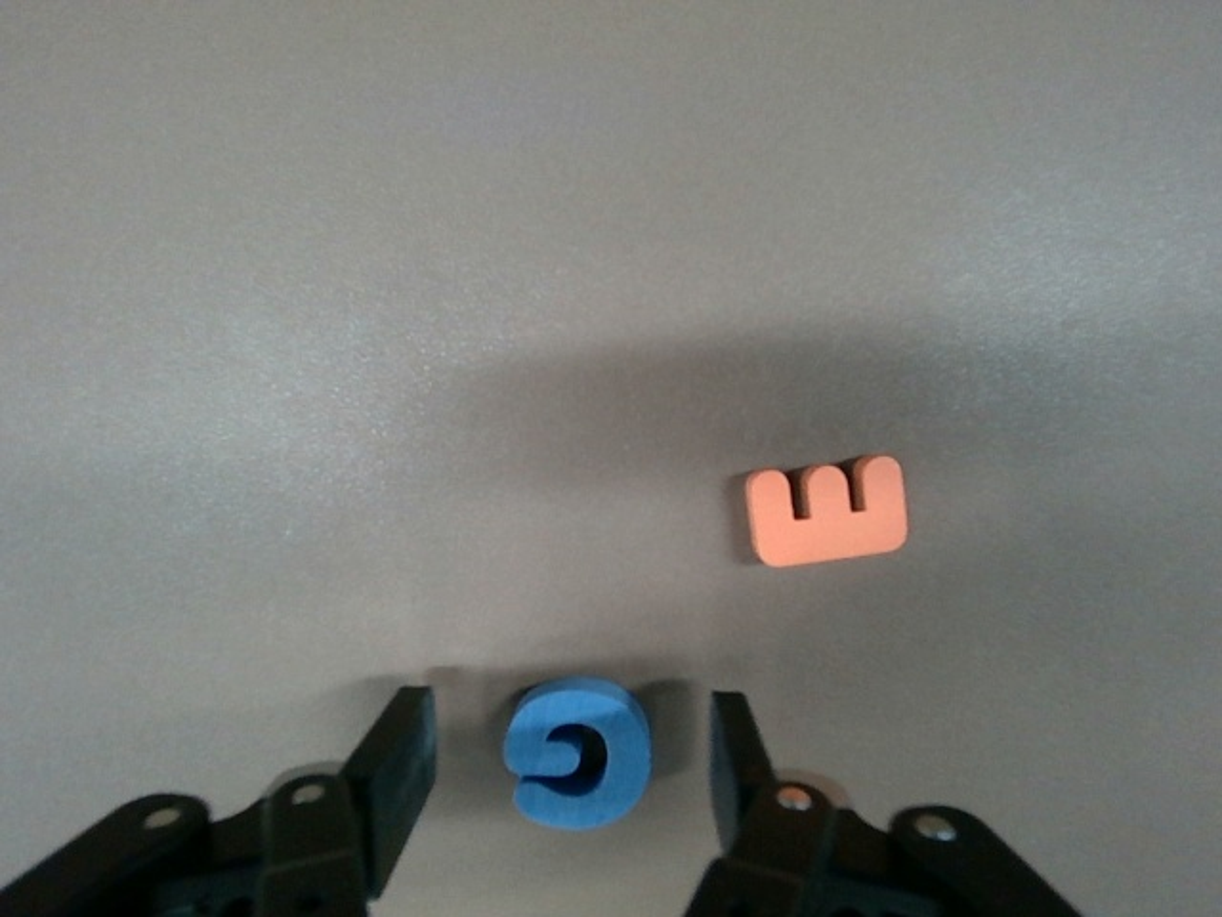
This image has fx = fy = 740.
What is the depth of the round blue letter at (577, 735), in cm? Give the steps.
Actual size ~ 3.3 cm
Edges: (577, 679), (577, 830)
Apparent size = 830 - 679 = 151 px
Depth = focal length * actual size / apparent size = 740 * 3.3 / 151 = 16.2 cm
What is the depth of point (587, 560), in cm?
16.3
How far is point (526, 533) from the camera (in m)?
0.162
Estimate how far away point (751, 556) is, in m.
0.163
